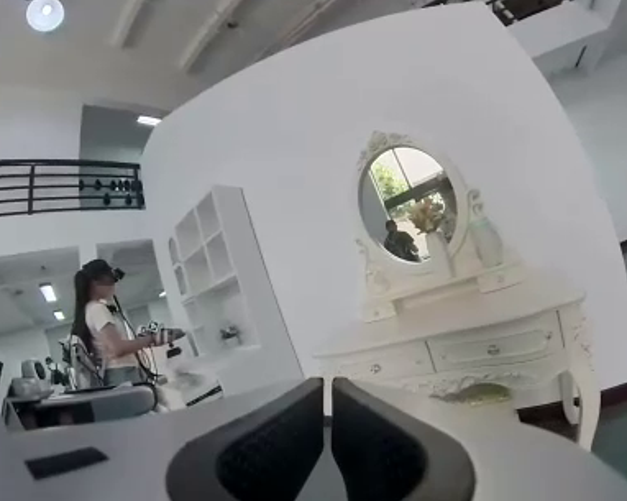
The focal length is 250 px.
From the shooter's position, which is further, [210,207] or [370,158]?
[210,207]

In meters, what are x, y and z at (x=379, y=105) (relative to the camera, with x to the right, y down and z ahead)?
(0.325, -0.733, 1.135)

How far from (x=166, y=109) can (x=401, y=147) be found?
4.340 metres

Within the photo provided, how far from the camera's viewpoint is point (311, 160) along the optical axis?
4.673 ft

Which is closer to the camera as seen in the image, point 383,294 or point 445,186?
point 445,186

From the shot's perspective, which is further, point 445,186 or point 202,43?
point 202,43

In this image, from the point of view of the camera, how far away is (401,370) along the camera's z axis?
0.776 m

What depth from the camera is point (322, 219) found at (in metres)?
1.412

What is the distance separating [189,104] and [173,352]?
2.539 m

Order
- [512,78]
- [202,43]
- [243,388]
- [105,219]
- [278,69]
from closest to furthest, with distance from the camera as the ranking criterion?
[512,78], [243,388], [278,69], [105,219], [202,43]

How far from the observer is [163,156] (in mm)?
2760

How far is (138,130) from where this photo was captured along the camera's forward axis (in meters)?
3.619

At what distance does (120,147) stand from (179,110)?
184.4cm

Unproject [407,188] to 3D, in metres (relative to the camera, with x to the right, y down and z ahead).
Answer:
(0.443, -0.299, 1.113)

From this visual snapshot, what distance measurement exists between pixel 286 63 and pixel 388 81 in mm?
807

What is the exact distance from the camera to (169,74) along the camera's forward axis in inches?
149.24

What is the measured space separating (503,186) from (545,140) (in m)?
0.277

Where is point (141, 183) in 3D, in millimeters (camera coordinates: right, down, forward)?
(-2577, -1021, 3328)

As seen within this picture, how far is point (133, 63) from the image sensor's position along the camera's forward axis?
332.2 centimetres

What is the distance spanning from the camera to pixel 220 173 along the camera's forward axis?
199.8cm

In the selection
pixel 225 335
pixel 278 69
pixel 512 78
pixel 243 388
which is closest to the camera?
pixel 512 78

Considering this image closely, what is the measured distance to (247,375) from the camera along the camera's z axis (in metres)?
1.354

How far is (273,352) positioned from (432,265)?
44.07 inches
